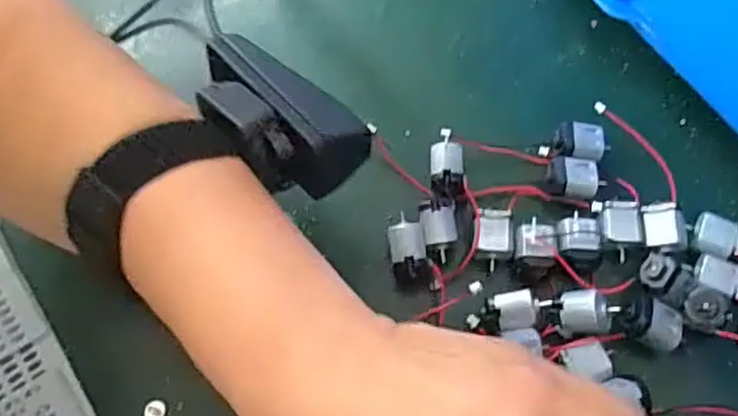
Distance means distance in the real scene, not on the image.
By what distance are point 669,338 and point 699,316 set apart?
0.016 meters

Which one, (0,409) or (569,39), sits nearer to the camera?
(0,409)

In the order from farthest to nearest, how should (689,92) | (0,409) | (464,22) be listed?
(464,22), (689,92), (0,409)

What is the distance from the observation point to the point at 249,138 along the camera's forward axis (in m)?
0.244

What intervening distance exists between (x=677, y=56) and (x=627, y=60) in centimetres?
3.0

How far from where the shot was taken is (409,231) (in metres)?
0.299

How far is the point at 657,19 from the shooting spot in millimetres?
325

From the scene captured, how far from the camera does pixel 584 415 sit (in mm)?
179

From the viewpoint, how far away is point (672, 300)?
0.930ft

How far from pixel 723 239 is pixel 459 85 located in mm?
153

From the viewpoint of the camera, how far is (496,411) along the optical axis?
0.171 metres

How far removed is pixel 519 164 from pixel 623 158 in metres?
0.052

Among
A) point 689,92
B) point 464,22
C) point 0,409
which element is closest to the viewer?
point 0,409

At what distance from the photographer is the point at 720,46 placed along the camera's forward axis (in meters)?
0.300

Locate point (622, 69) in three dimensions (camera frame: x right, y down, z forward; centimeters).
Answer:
(13.8, -7.5, 35.2)

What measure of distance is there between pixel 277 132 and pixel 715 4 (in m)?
0.205

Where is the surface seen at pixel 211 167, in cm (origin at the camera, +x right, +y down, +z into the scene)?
(-5.2, -1.4, 23.6)

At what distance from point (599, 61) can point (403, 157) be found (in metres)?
0.121

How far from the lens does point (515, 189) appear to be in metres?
0.323

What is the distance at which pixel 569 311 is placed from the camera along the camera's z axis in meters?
0.283

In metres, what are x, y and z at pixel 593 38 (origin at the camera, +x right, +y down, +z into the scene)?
(0.126, -0.095, 0.363)

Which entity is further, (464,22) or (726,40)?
(464,22)

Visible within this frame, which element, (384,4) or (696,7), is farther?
(384,4)
